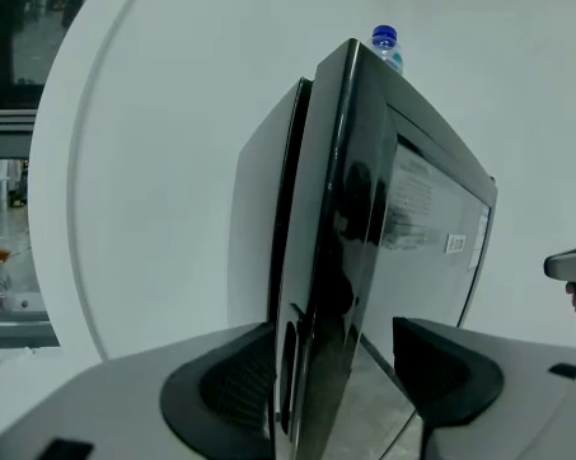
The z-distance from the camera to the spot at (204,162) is 409 mm.
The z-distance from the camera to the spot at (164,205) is 386 mm.
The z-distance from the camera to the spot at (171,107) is 342 mm.
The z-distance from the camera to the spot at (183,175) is 393 mm.
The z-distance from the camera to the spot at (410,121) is 84 mm.
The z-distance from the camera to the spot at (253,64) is 396 mm.
